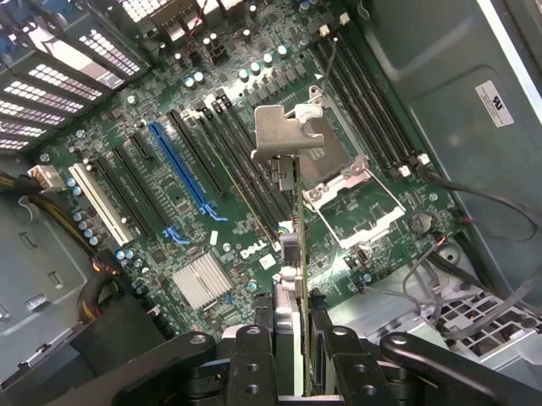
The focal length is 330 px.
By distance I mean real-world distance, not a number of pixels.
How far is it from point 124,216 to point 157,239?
38mm

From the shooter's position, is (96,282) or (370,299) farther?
(370,299)

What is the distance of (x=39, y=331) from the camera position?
8.89 inches

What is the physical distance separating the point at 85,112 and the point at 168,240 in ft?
0.47

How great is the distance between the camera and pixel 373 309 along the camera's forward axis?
0.35 metres

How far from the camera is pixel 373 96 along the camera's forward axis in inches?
12.14

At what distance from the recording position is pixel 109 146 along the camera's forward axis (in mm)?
313

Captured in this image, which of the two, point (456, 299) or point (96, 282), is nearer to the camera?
point (96, 282)

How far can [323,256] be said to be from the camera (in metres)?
0.33

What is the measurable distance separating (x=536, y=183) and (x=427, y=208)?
11.5 centimetres

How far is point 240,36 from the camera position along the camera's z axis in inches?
11.94

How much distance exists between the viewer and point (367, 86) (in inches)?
12.09

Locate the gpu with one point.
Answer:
(299,245)

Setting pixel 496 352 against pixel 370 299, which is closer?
pixel 496 352

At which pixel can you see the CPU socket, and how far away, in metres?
(344, 182), 0.309 metres

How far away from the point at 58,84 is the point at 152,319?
0.22 metres

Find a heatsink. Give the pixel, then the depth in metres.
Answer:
(201, 280), 0.320 metres

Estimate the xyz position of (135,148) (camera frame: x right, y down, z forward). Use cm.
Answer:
(-12.6, -5.5, 31.2)

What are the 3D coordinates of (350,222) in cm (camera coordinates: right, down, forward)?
(7.7, 1.5, 32.2)

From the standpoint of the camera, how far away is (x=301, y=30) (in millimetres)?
303
